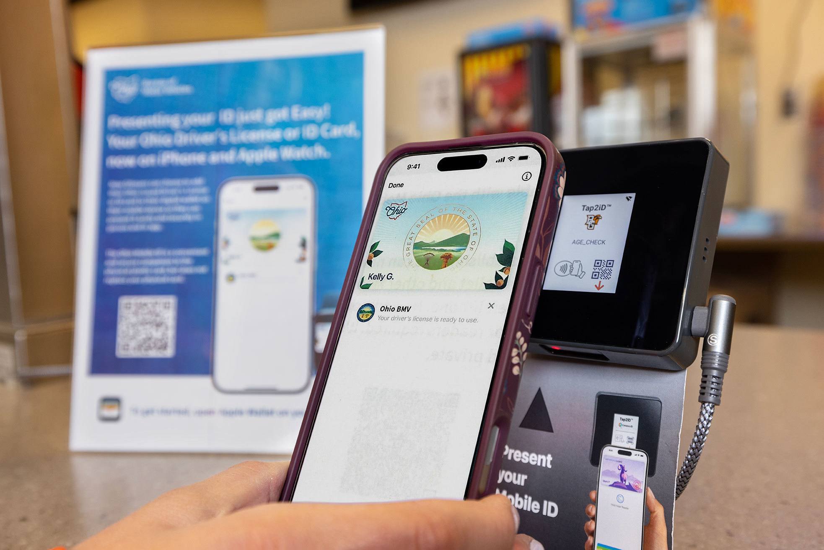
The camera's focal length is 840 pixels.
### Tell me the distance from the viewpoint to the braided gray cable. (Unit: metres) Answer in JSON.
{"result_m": 0.333}

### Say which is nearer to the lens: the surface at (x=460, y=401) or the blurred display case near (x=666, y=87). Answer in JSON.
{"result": "surface at (x=460, y=401)"}

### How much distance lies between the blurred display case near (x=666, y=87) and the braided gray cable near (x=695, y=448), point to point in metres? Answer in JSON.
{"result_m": 1.699}

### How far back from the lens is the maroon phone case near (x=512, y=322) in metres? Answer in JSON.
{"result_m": 0.319}

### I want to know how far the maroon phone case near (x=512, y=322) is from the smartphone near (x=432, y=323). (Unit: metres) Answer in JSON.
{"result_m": 0.035}

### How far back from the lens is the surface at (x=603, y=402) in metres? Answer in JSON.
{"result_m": 0.348}

